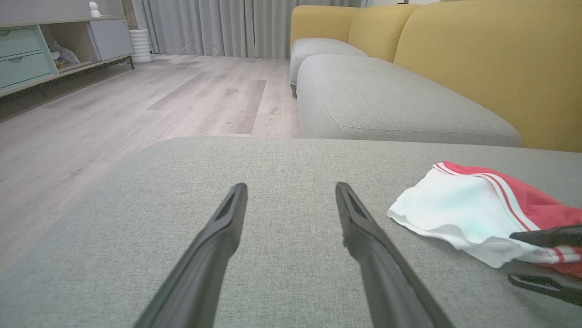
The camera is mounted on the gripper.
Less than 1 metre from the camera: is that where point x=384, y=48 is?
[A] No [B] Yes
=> [A]
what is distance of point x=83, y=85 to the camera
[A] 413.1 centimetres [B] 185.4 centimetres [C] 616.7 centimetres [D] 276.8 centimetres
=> [B]
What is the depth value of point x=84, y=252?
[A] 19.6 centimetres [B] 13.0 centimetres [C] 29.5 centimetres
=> [A]
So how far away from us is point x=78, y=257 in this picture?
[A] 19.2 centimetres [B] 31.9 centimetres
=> [A]
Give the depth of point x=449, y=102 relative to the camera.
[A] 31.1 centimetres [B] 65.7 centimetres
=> [B]
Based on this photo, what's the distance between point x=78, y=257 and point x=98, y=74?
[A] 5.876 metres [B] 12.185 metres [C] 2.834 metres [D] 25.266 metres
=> [C]
